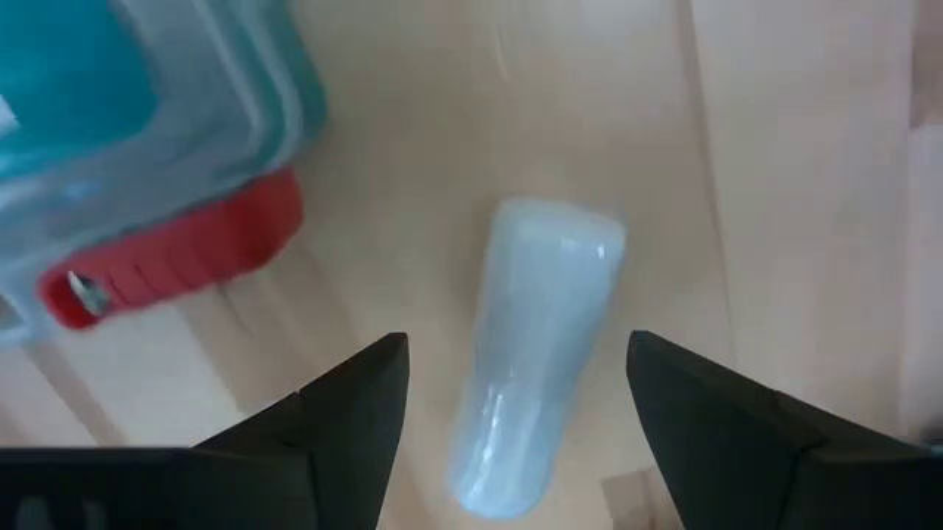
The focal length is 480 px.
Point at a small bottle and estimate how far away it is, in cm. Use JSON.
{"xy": [557, 243], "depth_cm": 10.3}
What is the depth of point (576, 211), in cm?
11.3
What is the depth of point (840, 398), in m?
0.136
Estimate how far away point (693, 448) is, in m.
0.079
